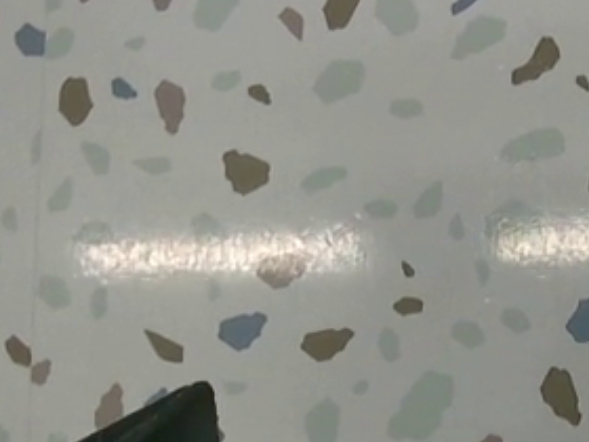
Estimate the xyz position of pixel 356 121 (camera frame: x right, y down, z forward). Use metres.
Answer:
(0.022, -0.034, 0.295)

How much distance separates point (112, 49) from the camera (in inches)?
13.34

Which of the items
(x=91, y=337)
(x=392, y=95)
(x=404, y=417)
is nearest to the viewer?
(x=404, y=417)

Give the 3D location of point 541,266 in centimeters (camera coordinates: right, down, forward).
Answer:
(8.0, 1.4, 26.1)

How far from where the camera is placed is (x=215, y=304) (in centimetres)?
30.5

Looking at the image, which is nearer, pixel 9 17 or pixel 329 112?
pixel 329 112

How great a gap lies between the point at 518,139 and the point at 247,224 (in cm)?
10.0

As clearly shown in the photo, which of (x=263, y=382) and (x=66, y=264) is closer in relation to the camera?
(x=263, y=382)

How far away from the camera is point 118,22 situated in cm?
34.0

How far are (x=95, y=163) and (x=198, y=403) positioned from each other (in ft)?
0.671

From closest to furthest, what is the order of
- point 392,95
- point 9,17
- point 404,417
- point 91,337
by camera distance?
point 404,417 < point 392,95 < point 91,337 < point 9,17

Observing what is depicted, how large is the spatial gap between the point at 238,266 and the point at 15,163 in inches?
4.07

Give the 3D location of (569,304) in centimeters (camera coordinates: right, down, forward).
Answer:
(8.8, 2.6, 25.5)

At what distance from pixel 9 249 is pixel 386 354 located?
156mm

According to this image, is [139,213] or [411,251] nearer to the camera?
[411,251]

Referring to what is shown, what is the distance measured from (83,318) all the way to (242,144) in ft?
0.290

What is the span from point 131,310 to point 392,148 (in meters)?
0.113

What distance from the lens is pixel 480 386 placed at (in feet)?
0.861

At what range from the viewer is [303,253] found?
0.294m

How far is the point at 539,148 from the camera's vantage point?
0.268 m

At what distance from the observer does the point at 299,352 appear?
289 millimetres

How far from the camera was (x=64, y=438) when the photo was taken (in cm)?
32.0

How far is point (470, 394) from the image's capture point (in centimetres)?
26.3
